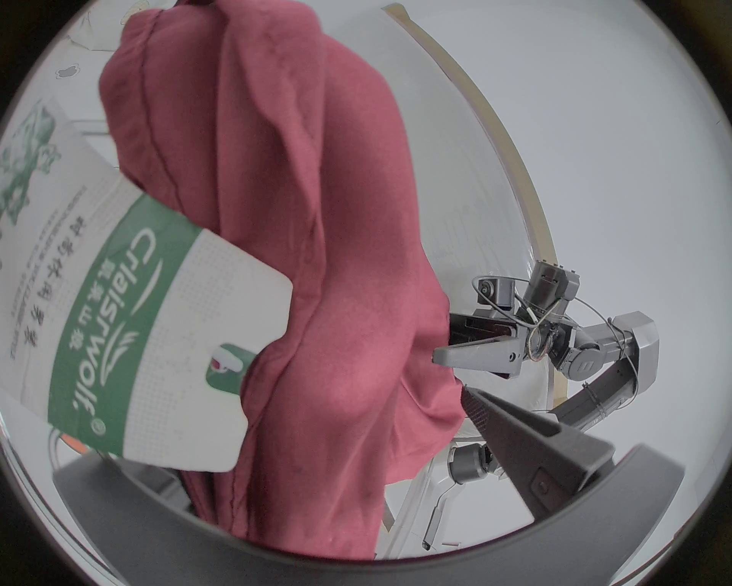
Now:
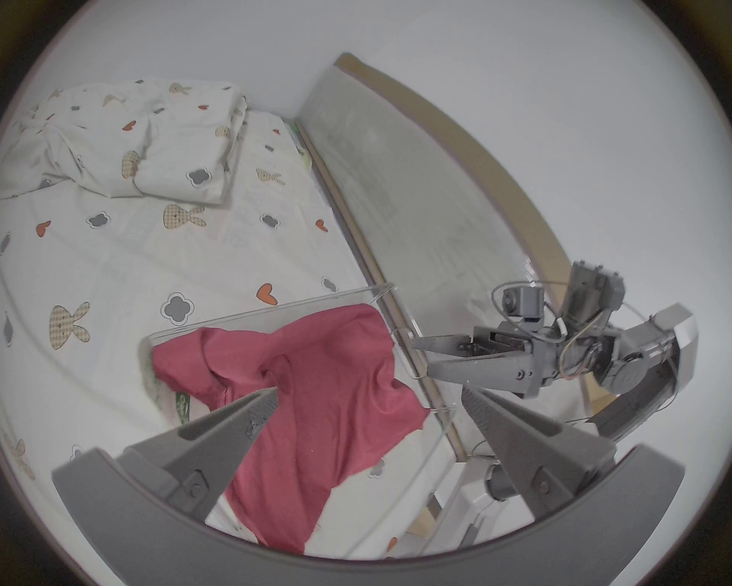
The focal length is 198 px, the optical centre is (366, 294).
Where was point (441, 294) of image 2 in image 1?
[440, 261]
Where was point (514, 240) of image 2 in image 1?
[526, 230]
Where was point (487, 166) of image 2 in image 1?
[514, 155]
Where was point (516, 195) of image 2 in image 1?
[532, 191]
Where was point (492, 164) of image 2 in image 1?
[518, 156]
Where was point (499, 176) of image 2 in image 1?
[522, 169]
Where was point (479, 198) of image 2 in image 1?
[504, 179]
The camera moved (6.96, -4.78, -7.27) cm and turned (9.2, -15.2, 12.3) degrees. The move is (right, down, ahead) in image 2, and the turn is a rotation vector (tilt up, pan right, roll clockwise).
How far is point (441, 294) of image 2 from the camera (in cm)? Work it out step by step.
Same point in image 1: (440, 261)
Lens distortion: small
Corrected for the turn = (440, 261) rotated by (-9.2, 15.2, -12.3) degrees = (498, 268)
Parallax in x = 498 − 441 = 57 px
Pixels from centre = 498 − 366 = 132 px
Depth = (focal length × move right − pixels from centre × move ahead) / parallax = (198 × 6.96 − 132 × (-7.27)) / 57 = (1378.08 − (-959.64)) / 57 = 2337.72 / 57 = 41.0 cm
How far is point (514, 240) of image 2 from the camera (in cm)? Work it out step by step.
Same point in image 1: (526, 230)
Lens distortion: too large to triangulate
Depth by eye ≈ 30.5 cm
